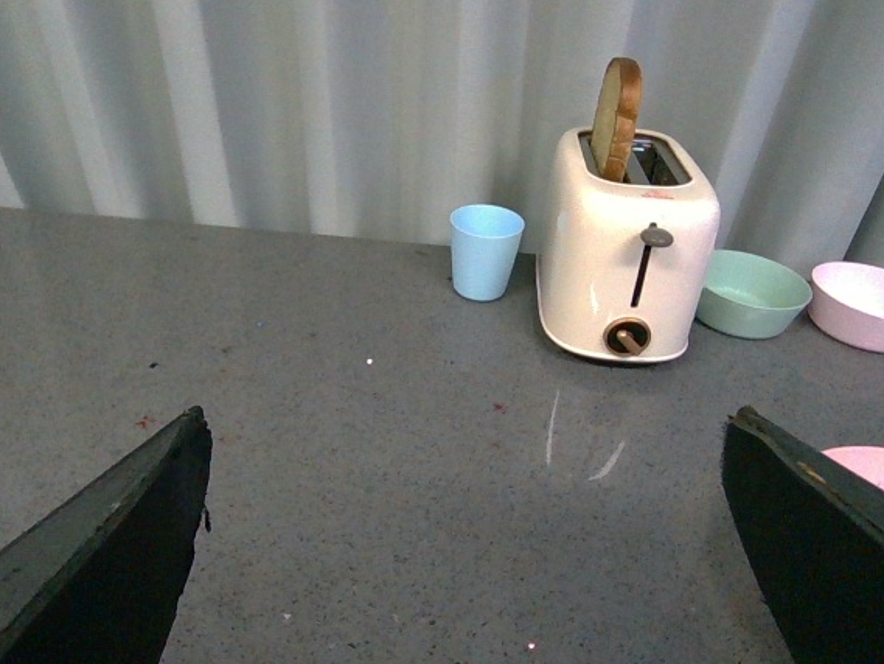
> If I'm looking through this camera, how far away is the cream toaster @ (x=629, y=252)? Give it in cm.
49.7 centimetres from the camera.
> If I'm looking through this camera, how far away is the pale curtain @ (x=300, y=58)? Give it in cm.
66.6 centimetres from the camera.
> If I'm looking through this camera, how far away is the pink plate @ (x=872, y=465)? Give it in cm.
43.7 centimetres from the camera.
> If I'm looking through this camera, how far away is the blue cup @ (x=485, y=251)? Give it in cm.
61.8 centimetres from the camera.
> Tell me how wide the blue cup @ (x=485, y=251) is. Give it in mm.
Somewhere near 67 millimetres.
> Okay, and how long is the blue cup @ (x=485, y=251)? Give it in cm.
Looks like 10.7 centimetres.
